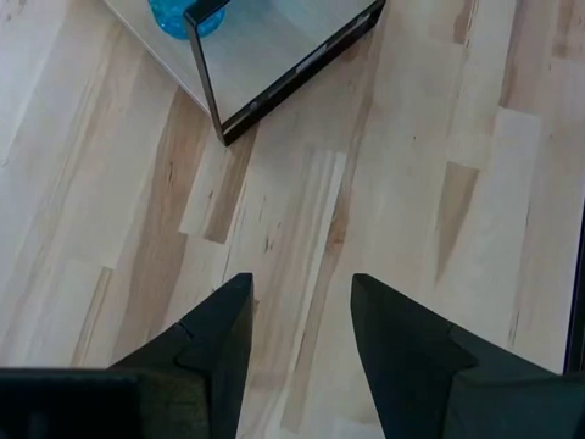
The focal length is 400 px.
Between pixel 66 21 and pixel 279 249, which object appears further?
pixel 66 21

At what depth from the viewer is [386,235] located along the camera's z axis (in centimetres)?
36.6

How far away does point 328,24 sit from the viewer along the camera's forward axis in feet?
1.157

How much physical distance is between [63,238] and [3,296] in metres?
0.072

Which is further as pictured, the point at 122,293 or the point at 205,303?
the point at 122,293

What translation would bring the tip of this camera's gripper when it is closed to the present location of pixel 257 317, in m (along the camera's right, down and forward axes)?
(-0.035, 0.066, 0.236)

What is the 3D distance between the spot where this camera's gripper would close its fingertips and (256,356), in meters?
0.252

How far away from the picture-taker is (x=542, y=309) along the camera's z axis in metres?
0.363

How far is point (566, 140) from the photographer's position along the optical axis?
0.396 metres

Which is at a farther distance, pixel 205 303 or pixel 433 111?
pixel 433 111

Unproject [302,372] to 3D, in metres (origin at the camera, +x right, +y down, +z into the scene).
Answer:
(0.008, 0.132, 0.339)

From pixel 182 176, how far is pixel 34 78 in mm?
179

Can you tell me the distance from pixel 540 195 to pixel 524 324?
12.2 centimetres

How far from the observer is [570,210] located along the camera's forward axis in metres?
0.383

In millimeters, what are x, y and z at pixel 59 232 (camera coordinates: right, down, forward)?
(-213, 12, 347)

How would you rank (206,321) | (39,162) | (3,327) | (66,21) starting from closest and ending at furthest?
(206,321), (3,327), (39,162), (66,21)

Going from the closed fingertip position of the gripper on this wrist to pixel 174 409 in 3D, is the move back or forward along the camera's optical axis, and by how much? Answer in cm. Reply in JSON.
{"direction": "back", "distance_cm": 6.8}

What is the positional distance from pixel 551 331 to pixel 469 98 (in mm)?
229

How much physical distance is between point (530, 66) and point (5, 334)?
0.558 metres

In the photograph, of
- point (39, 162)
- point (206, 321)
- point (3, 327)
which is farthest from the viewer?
point (39, 162)

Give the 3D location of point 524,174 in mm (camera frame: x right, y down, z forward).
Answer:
(221, -42, 386)

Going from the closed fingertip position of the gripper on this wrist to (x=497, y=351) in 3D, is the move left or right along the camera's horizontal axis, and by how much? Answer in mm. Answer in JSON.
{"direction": "right", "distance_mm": 30}

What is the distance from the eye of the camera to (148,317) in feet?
1.112

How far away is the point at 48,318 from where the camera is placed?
333 millimetres

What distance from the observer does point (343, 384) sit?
340 mm

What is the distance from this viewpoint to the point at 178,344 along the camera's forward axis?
64 millimetres
